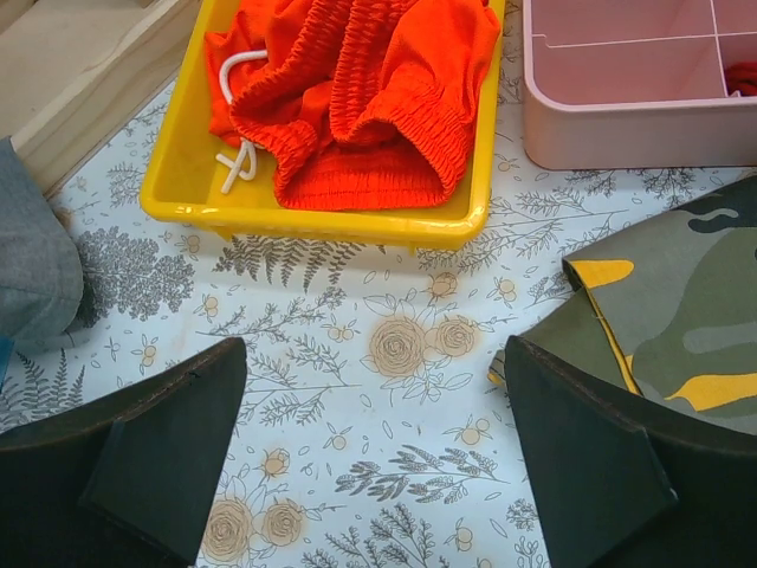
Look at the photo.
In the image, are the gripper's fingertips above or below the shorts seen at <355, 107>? below
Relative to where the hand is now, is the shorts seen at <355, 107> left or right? left
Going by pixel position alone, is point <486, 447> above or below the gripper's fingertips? below
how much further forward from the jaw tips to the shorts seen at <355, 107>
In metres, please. 0.242 m
